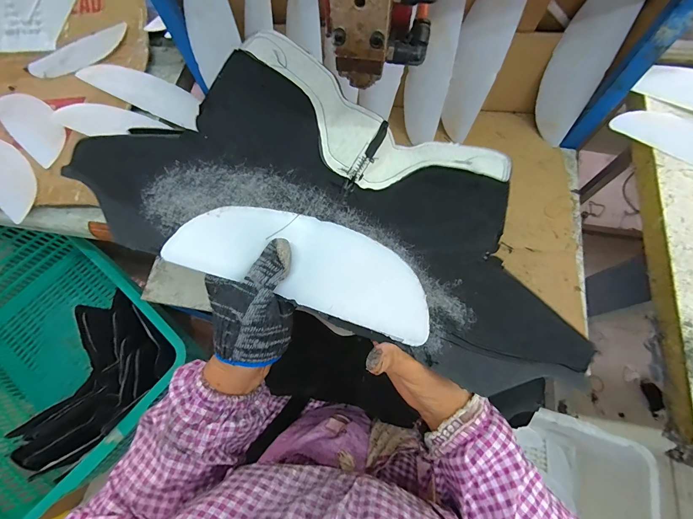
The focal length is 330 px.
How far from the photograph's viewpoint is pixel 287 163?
289mm

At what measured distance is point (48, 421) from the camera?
23.40 inches

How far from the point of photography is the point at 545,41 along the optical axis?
0.485 m

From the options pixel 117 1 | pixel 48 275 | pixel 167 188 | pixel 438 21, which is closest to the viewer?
pixel 167 188

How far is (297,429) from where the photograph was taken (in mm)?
427

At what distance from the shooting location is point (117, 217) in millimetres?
273

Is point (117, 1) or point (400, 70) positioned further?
point (117, 1)

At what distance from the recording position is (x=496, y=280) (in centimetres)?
26.5

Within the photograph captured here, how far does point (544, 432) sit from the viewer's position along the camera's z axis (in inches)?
40.47

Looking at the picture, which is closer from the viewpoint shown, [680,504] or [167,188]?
[167,188]

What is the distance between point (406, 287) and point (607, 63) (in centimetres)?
47.8

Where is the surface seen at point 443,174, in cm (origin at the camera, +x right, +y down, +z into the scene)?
(9.3, -8.1, 31.3)

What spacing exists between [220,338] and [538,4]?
22.22 inches

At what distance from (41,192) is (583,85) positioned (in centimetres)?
82.4

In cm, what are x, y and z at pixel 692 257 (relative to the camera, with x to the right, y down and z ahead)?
(44.0, -0.2, 41.6)

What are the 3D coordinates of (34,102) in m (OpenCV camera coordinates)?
(-0.531, -0.267, 0.558)

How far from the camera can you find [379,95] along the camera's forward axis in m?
0.500

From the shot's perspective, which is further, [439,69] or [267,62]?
[439,69]

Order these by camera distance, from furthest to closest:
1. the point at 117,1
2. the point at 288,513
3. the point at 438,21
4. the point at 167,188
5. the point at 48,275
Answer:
the point at 48,275, the point at 117,1, the point at 438,21, the point at 167,188, the point at 288,513

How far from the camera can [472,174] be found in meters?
0.312

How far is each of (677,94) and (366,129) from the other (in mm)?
534

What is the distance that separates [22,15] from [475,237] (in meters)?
0.900

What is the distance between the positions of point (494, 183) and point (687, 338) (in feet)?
1.046
